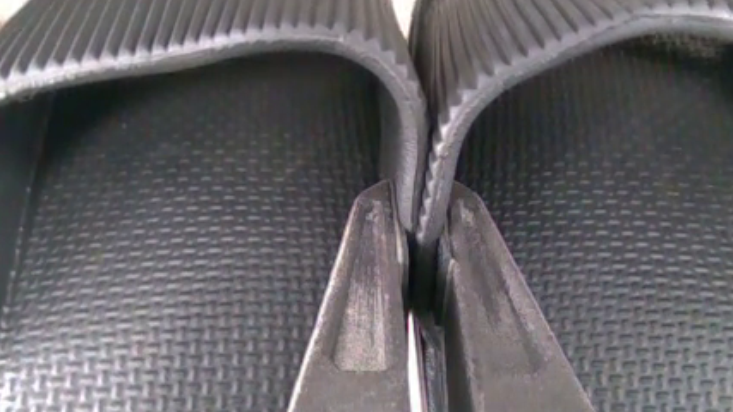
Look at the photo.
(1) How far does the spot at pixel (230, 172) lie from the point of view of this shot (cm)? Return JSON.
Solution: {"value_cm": 15.7}
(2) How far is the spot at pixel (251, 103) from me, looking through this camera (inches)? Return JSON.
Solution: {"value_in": 6.5}
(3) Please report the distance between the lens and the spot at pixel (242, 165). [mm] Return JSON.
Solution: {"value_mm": 158}
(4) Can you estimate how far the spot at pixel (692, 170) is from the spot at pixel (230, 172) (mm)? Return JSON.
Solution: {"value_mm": 130}
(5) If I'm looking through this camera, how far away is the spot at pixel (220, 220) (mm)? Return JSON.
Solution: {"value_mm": 151}
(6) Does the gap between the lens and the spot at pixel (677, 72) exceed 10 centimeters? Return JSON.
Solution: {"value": true}
